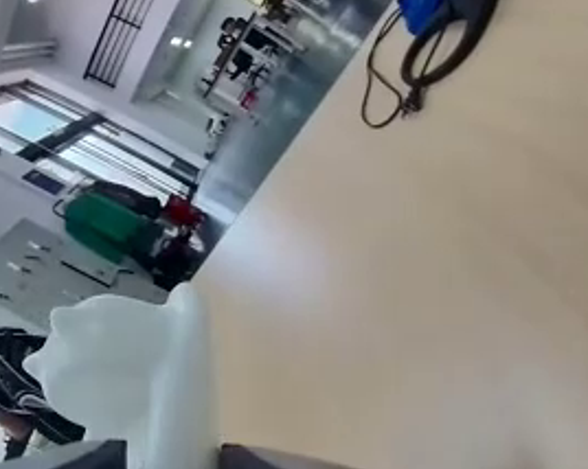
1. How far off is the spot at pixel (66, 88) from whoever took this picture, in m? No need to be exact. Just the number.
4.9
2. Tell me how far into the scene the spot at pixel (321, 417) sits, measured from the camera. Answer in m. No need to be exact. Just the number.
0.3
3. In terms of distance to the camera, which is greater: the spot at pixel (382, 426) or the spot at pixel (53, 152)?
spot at pixel (53, 152)
4. I'm trying to figure out how much farther back the spot at pixel (66, 5) is than the spot at pixel (387, 55). Any idea, in m? No need to be exact. Just the number.
4.2
5. I need to know if the spot at pixel (95, 264) is closer than 1m to the camera. Return a boolean.
False
